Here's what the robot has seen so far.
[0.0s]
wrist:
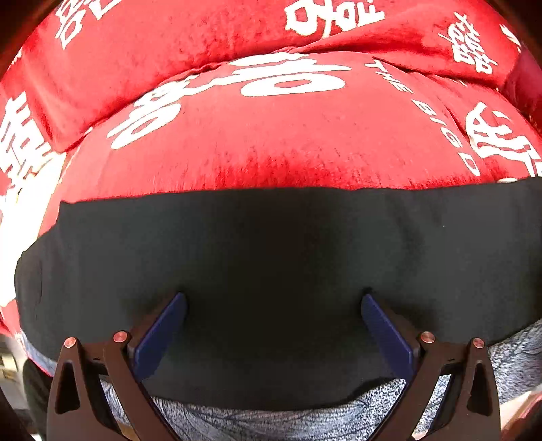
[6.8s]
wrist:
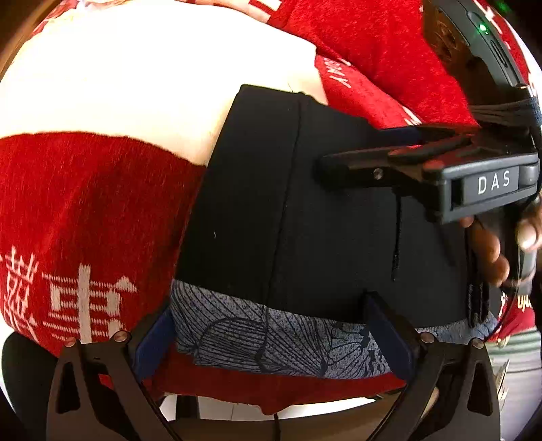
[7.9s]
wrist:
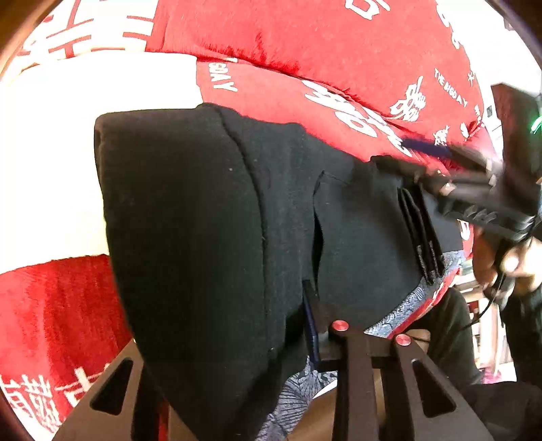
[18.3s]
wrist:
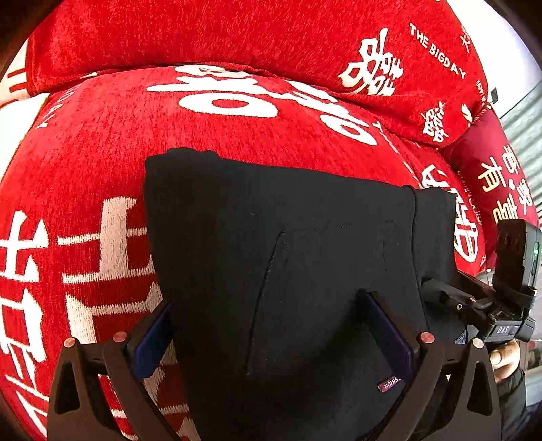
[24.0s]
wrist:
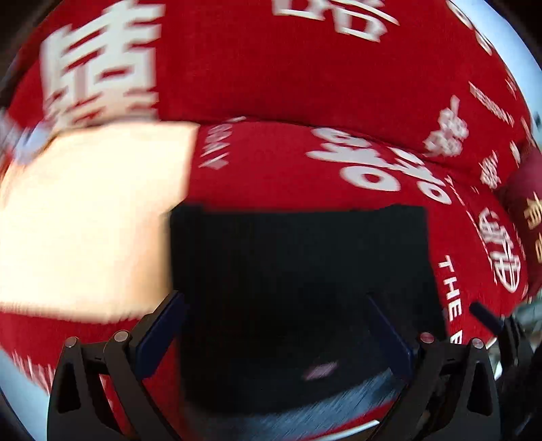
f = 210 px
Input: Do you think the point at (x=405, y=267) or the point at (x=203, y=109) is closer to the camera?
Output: the point at (x=405, y=267)
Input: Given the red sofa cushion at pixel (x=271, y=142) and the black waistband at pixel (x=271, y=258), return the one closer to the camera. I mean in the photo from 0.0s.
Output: the black waistband
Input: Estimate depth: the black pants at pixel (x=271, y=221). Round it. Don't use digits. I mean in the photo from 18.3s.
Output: ten centimetres
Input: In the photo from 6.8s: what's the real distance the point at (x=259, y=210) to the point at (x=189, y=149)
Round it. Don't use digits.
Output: six centimetres
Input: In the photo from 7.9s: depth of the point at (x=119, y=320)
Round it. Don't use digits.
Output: ten centimetres
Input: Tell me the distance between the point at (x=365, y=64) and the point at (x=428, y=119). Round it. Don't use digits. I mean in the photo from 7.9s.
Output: forty centimetres
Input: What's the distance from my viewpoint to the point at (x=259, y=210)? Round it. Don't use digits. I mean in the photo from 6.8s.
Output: eleven centimetres
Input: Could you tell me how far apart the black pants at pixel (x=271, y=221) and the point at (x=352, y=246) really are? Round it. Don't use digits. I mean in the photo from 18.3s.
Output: five centimetres
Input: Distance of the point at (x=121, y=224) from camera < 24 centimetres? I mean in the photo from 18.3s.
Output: yep
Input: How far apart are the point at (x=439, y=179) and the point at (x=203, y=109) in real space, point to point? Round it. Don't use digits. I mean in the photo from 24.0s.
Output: fifty-seven centimetres
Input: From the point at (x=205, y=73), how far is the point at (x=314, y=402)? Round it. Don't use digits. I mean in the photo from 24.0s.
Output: forty-five centimetres
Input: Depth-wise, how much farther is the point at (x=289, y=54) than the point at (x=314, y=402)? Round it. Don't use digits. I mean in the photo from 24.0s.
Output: fifteen centimetres
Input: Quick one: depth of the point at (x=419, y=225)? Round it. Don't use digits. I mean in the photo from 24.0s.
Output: eighteen centimetres
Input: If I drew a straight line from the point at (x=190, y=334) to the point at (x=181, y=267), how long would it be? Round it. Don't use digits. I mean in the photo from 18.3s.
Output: four centimetres
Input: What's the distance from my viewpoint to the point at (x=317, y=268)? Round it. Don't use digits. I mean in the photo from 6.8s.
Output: eleven centimetres
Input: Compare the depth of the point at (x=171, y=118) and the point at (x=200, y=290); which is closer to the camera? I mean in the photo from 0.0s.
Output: the point at (x=200, y=290)
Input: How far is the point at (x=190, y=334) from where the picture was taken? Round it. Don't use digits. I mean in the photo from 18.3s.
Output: nine centimetres
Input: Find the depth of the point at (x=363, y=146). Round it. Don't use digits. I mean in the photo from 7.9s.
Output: thirty-one centimetres
